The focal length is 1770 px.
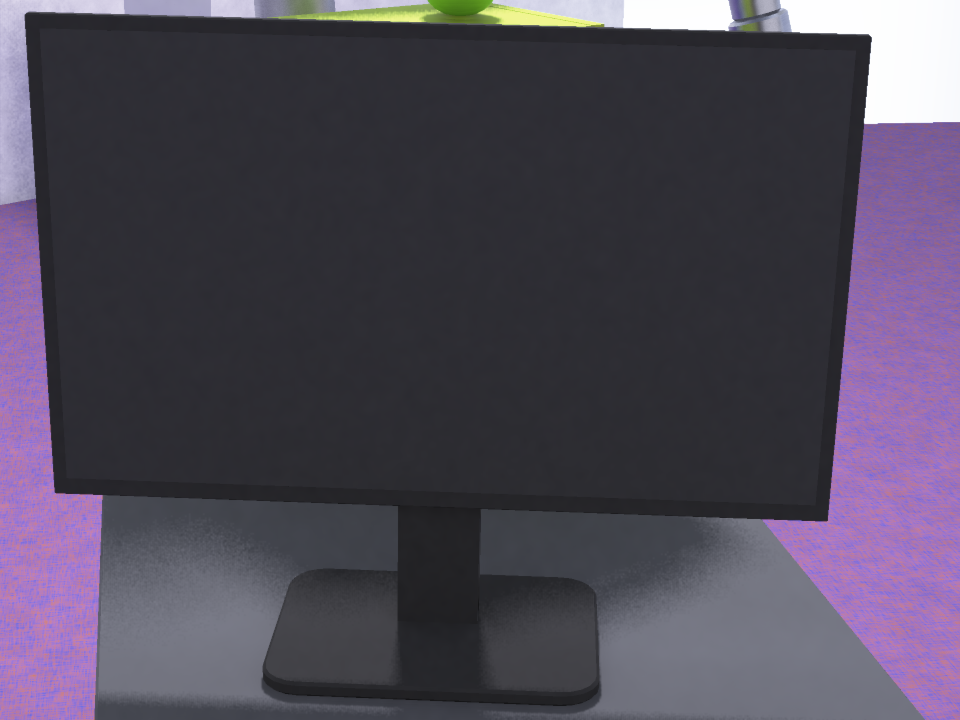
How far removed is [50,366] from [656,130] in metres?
0.421

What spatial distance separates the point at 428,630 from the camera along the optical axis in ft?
3.937

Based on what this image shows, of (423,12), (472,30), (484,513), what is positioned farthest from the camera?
(423,12)

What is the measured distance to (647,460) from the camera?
3.790ft

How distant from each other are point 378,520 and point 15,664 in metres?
1.387

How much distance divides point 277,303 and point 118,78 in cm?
17.1

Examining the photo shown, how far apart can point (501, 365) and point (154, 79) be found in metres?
0.282

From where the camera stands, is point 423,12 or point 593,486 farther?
point 423,12

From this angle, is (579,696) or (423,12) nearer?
(579,696)

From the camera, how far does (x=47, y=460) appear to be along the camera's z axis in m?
3.342

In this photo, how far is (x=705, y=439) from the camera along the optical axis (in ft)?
3.768

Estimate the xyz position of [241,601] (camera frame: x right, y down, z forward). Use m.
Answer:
(-0.170, 0.172, 1.257)

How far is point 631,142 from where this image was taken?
1.087 metres

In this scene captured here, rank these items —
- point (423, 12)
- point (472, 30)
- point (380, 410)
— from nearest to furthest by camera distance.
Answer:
point (472, 30) < point (380, 410) < point (423, 12)

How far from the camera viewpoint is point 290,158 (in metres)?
1.100

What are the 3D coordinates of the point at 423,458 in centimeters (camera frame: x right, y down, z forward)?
(-3.7, 6.5, 116.2)

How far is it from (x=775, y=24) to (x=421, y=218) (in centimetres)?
90.1

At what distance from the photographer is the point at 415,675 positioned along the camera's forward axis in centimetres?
114.1

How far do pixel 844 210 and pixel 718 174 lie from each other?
0.269 ft

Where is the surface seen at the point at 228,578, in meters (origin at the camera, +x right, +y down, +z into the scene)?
(-0.184, 0.160, 1.291)

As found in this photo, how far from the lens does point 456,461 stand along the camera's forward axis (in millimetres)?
1161

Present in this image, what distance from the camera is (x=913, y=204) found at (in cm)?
541.2
